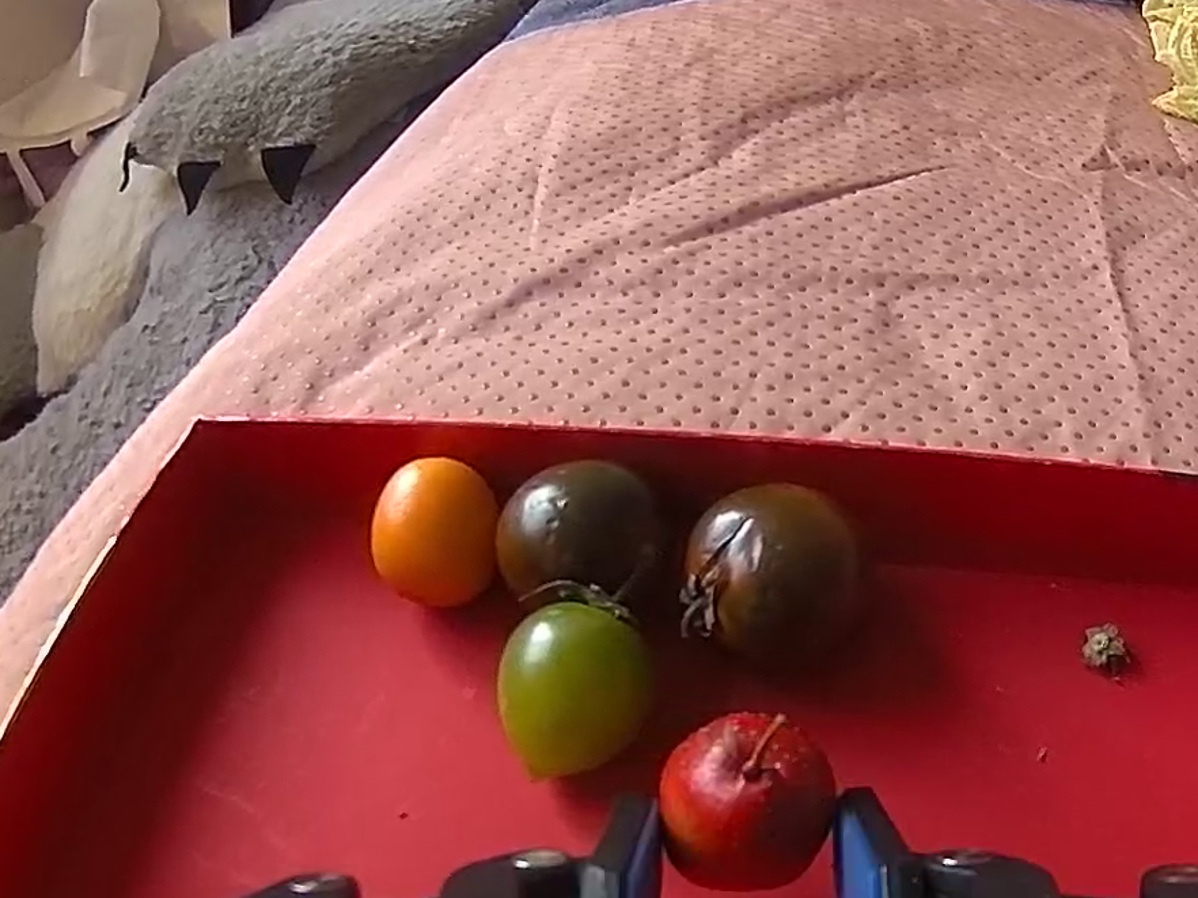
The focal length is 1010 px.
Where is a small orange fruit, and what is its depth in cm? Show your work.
Position in the image: (433, 530)
Edge pixels: (430, 609), (437, 457)
Size in pixels = √((437 − 430)² + (609 − 457)²) = 152 px
Actual size ≈ 3.4 cm
Distance from the camera = focal length × actual size ÷ size in pixels = 1010 × 3.4 ÷ 152 = 22.6 cm
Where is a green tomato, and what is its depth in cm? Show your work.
Position in the image: (576, 689)
Edge pixels: (556, 604), (595, 770)
Size in pixels = √((595 − 556)² + (770 − 604)²) = 171 px
Actual size ≈ 3.3 cm
Distance from the camera = focal length × actual size ÷ size in pixels = 1010 × 3.3 ÷ 171 = 19.5 cm
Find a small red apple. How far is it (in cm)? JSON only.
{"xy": [749, 804], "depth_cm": 14.1}
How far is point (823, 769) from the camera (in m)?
0.148
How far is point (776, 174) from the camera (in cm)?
34.2
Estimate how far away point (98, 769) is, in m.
0.192
